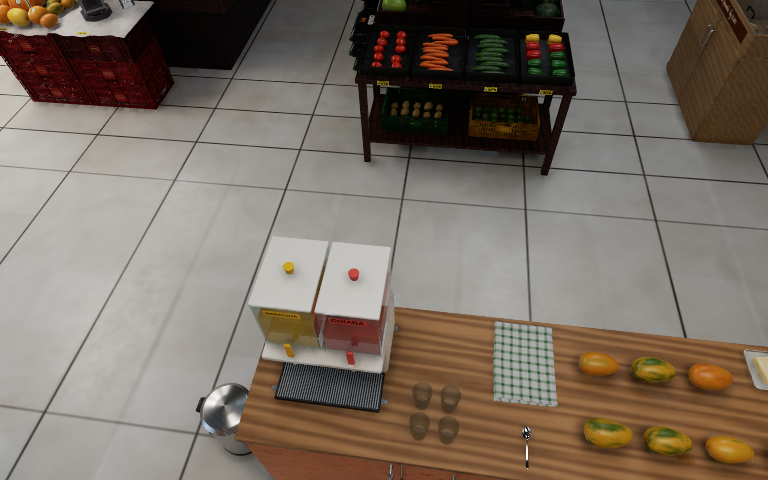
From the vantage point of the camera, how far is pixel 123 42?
392.8cm

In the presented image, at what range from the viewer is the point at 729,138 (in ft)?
12.749

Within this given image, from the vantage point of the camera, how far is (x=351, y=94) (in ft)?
14.705

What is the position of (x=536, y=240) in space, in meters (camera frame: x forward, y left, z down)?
(3.394, -1.041, 0.003)

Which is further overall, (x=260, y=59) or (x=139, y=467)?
(x=260, y=59)

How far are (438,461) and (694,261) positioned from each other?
246.6 centimetres

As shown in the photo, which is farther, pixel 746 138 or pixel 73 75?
pixel 73 75

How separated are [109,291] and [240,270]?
84.7 centimetres

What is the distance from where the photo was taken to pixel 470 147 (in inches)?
144.37

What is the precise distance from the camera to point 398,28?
3622mm

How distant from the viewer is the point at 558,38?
11.251ft

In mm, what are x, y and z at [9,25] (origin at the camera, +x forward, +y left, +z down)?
(4039, 3041, -1742)

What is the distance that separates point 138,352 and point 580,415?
246.7 cm

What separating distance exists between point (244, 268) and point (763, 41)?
3744 mm

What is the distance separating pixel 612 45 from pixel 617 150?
1552mm

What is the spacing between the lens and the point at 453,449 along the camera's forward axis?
175.1cm

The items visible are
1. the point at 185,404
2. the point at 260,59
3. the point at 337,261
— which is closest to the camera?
the point at 337,261

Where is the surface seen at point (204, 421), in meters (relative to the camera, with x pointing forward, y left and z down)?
(2.329, 0.840, 0.850)

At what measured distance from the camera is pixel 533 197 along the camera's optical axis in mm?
3640

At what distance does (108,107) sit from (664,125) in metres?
4.806

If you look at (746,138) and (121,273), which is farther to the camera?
(746,138)

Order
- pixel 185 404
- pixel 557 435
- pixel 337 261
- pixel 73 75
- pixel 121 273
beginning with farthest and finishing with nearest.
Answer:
pixel 73 75 → pixel 121 273 → pixel 185 404 → pixel 557 435 → pixel 337 261

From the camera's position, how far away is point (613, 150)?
3923 millimetres
